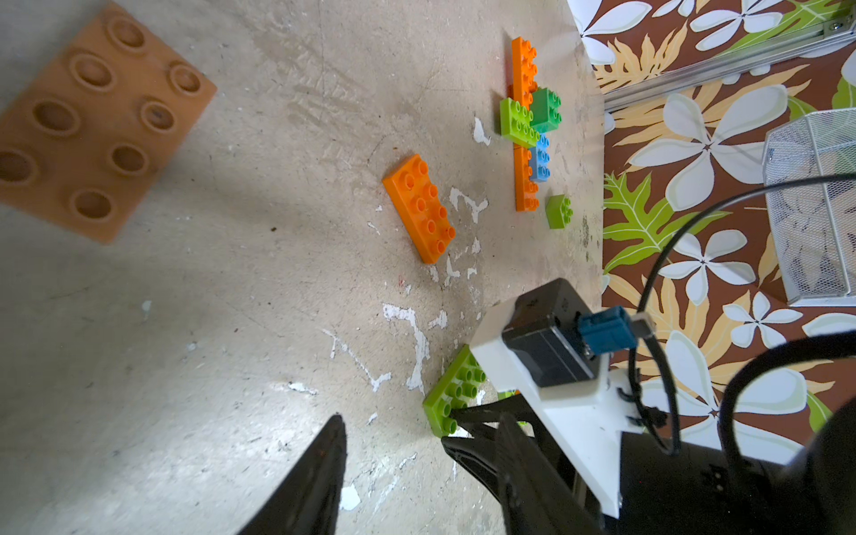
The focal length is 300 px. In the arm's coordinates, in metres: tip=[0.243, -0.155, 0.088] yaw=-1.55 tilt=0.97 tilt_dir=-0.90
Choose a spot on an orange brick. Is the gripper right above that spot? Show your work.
Orange brick: at (411, 190)
Going straight down, the gripper lands at: (302, 380)
Gap right in the image ≈ 0.063 m
Gap up in the image ≈ 0.099 m
Image right, in the arm's axes = (cos(yaw), sin(yaw)) = (cos(-1.55), sin(-1.55)) = (0.021, -1.000)
Image up, in the arm's axes = (-sin(yaw), cos(yaw)) = (1.000, 0.021)
Move = gap right · image right + gap up · image up = 0.063 · (0.021, -1.000) + 0.099 · (1.000, 0.021) = (0.100, -0.061) m
Goal = tip + move = (0.243, -0.155) + (0.100, -0.061) = (0.343, -0.216) m
Length of the move = √(0.100² + (-0.061)²) = 0.117 m
Lined up (within 0.02 m)? 0.117 ≥ 0.02, so no
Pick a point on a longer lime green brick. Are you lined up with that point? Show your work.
Longer lime green brick: at (515, 117)
Going straight down, the gripper lands at: (302, 380)
Gap right in the image ≈ 0.196 m
Gap up in the image ≈ 0.192 m
Image right, in the arm's axes = (cos(yaw), sin(yaw)) = (cos(-1.55), sin(-1.55)) = (0.021, -1.000)
Image up, in the arm's axes = (-sin(yaw), cos(yaw)) = (1.000, 0.021)
Move = gap right · image right + gap up · image up = 0.196 · (0.021, -1.000) + 0.192 · (1.000, 0.021) = (0.196, -0.192) m
Goal = tip + move = (0.243, -0.155) + (0.196, -0.192) = (0.439, -0.347) m
Length of the move = √(0.196² + (-0.192)²) = 0.274 m
Lined up (within 0.02 m)? 0.274 ≥ 0.02, so no
